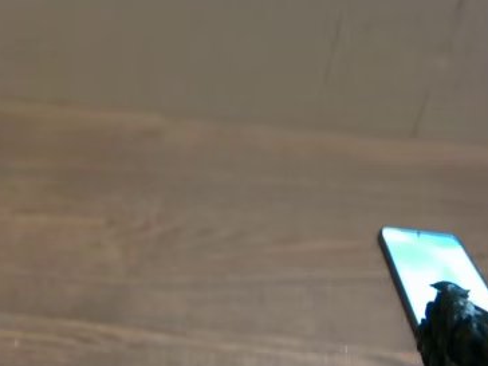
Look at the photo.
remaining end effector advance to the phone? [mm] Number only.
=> 249
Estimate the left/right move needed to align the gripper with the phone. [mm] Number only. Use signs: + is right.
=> +217
